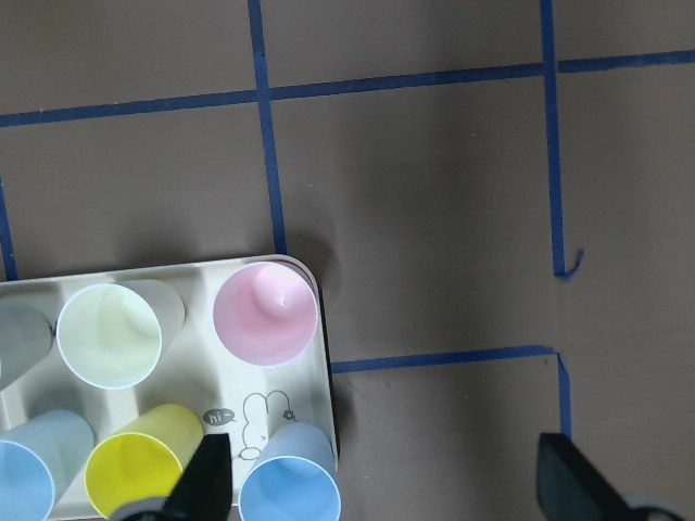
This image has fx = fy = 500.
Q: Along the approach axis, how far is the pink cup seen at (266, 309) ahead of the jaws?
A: 11.1 in in the pointing direction.
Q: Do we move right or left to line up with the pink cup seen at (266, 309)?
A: Left, judging by the image.
